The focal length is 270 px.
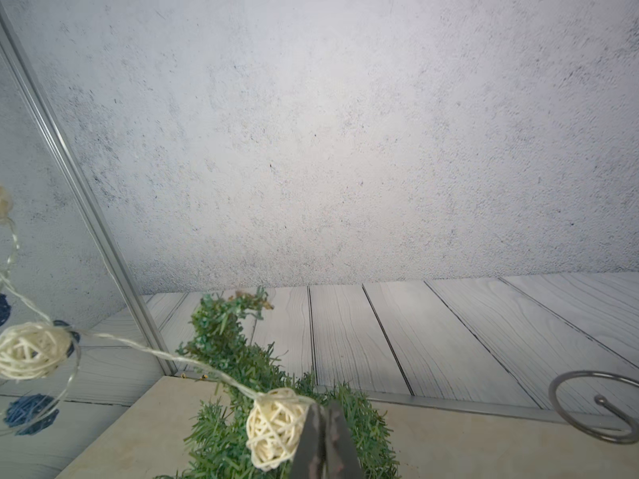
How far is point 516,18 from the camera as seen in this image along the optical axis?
33.9 centimetres

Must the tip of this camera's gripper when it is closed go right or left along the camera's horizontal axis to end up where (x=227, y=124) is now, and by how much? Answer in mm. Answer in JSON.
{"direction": "left", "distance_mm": 179}

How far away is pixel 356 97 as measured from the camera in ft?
1.45

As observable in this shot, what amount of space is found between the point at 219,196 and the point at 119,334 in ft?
1.60

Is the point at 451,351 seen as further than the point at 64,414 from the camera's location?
No

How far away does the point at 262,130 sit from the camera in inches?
20.26

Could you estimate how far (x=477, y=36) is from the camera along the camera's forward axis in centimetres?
36.0

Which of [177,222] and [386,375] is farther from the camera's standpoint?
[177,222]

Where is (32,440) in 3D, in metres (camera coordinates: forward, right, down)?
(0.555, -0.603, 0.393)

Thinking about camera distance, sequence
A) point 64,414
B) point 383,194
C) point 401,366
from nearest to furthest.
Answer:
point 383,194
point 401,366
point 64,414

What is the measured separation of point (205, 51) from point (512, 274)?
638 mm

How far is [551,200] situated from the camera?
1.257ft

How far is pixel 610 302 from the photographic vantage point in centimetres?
38.2

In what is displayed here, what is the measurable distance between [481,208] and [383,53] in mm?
267

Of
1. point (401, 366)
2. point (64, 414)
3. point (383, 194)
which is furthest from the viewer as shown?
point (64, 414)

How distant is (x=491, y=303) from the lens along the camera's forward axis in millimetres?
455

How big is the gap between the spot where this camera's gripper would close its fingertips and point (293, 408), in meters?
0.02

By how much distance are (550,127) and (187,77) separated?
1.960 ft

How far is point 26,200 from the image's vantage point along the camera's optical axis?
604mm

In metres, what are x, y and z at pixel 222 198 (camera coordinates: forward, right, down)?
(0.596, -0.211, -0.081)

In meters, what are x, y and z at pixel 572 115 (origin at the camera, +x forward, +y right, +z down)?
(0.347, 0.328, -0.149)

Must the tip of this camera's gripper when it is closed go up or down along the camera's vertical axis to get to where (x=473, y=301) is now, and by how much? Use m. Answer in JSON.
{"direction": "down", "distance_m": 0.049}

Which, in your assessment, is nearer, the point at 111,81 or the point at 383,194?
the point at 383,194

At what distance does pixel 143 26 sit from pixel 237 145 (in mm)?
246

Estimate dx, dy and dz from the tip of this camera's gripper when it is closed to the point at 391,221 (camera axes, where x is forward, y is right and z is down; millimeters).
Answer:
(398, 130, -85)

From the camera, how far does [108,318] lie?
721mm

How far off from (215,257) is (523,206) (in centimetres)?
62.6
